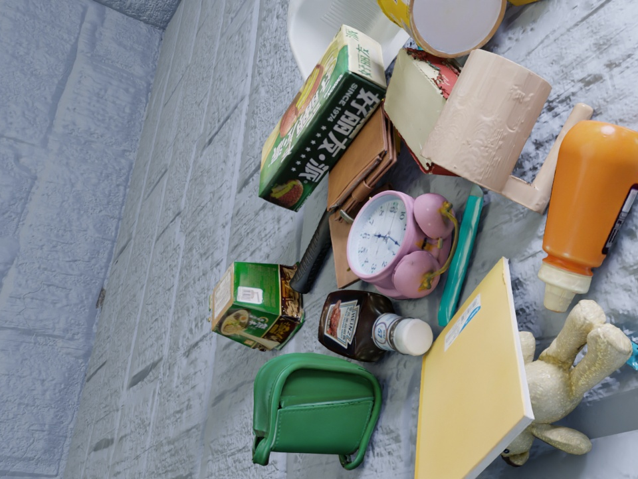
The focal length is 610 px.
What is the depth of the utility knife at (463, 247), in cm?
62.1
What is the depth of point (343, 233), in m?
0.755
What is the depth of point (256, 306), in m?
0.867
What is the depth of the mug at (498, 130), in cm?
54.3
